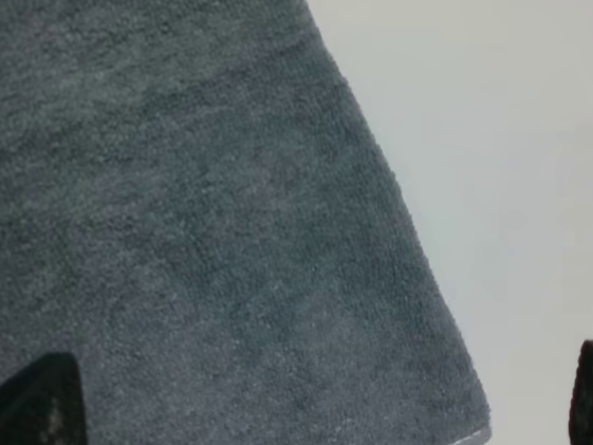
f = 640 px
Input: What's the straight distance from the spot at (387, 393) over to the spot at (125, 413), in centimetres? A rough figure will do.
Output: ~9 cm.
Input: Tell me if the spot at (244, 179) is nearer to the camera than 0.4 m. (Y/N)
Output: Y.
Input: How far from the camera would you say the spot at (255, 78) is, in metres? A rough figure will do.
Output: ~0.20 m.
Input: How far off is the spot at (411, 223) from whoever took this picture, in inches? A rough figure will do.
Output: ~8 in.
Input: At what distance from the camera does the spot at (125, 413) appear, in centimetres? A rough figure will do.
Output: ~18 cm.
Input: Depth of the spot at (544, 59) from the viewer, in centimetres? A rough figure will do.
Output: ~24 cm.
